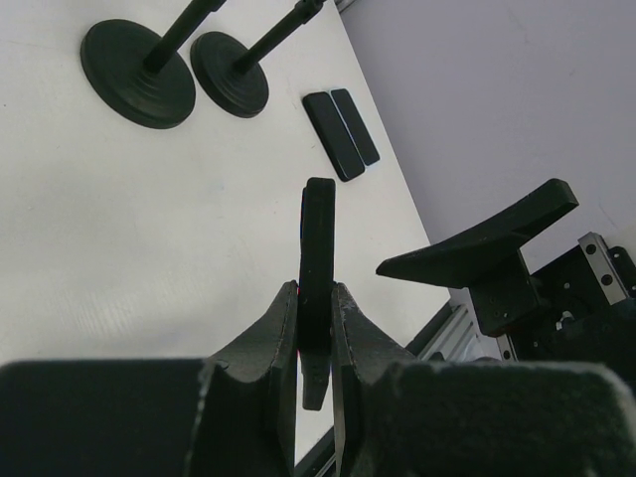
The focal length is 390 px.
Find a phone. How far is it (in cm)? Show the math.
Position in the image: (319, 104)
Edges: (313, 93), (354, 177)
Span in pixels = √((354 − 313)² + (177 − 93)²) = 93 px
Physical span ≈ 14.9 cm
Distance = focal length × physical span / span in pixels = 390 × 14.9 / 93 = 62.5 cm
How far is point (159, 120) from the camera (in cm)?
38.5
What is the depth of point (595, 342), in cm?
19.9
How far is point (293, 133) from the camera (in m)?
0.567
